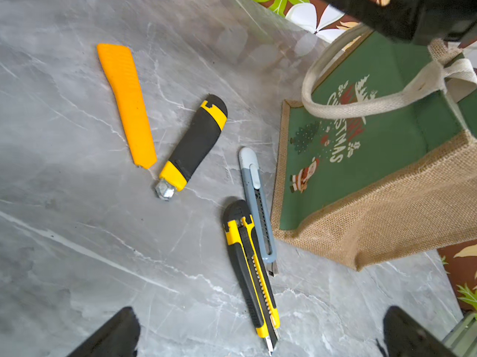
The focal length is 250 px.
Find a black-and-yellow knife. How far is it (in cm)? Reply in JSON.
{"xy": [242, 240], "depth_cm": 28.8}
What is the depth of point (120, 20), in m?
0.318
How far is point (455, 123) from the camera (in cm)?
18.2
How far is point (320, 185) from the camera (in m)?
0.313
